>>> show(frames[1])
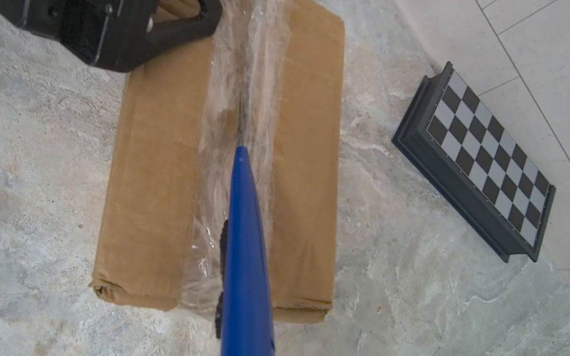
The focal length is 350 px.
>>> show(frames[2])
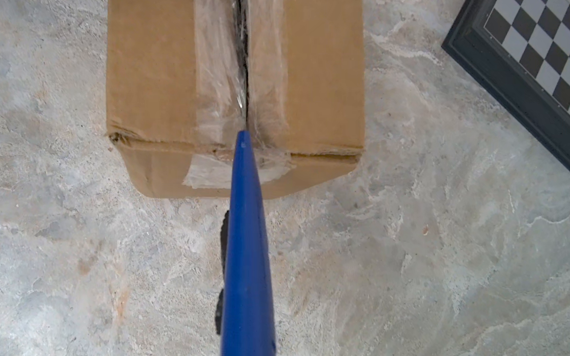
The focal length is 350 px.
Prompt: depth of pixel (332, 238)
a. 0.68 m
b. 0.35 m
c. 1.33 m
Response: b.

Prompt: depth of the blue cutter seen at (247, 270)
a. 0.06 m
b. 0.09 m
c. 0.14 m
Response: b.

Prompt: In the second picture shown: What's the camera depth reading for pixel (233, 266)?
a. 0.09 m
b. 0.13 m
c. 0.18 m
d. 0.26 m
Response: a.

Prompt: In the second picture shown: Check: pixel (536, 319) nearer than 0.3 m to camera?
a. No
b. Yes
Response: a.

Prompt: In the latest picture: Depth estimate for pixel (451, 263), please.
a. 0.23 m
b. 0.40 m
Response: b.

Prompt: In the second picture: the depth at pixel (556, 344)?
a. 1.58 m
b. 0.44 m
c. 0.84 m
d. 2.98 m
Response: b.

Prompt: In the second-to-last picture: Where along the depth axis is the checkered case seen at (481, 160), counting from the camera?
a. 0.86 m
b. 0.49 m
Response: b.

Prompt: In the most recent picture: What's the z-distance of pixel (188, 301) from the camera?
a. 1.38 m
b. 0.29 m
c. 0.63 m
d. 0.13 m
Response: b.

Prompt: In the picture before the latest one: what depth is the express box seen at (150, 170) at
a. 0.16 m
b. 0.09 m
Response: a.

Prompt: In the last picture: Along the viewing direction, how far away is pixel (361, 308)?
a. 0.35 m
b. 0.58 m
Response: a.

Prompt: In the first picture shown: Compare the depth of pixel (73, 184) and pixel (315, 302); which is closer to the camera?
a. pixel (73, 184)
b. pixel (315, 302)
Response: b.

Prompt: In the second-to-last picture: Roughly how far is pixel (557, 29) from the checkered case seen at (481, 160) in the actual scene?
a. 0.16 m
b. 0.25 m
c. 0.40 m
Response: a.

